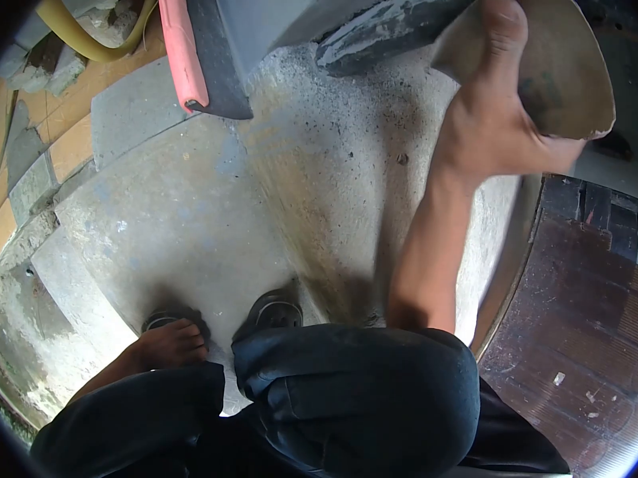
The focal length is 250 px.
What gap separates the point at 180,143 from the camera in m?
0.304

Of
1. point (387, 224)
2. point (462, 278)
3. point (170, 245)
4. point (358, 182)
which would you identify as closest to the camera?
point (358, 182)

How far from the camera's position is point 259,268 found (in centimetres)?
43.0

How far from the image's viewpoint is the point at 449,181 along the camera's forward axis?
0.465 ft

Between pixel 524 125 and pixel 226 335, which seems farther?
pixel 226 335

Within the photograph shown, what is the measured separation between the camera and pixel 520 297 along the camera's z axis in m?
0.456

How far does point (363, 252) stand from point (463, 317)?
0.371 m

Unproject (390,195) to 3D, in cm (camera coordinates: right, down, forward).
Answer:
(8.1, -5.0, 26.5)

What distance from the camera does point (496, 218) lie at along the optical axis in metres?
0.550

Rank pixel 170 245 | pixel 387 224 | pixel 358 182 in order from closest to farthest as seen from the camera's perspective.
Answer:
pixel 358 182, pixel 387 224, pixel 170 245

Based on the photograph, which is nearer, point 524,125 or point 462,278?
point 524,125

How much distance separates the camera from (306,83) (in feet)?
0.612

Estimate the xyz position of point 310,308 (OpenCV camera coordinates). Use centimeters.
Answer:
(-1.9, 14.8, 51.1)

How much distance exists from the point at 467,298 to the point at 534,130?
459 millimetres

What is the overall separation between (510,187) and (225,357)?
89.5 cm

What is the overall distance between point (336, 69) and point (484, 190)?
0.482m

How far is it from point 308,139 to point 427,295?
179 mm

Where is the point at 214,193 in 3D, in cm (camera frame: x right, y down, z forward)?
(-16.3, -7.1, 35.3)

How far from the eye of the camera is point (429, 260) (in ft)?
0.626

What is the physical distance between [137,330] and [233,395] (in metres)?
0.287

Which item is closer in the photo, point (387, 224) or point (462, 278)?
point (387, 224)

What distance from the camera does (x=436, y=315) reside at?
8.67 inches

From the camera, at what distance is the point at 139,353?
28.0 cm
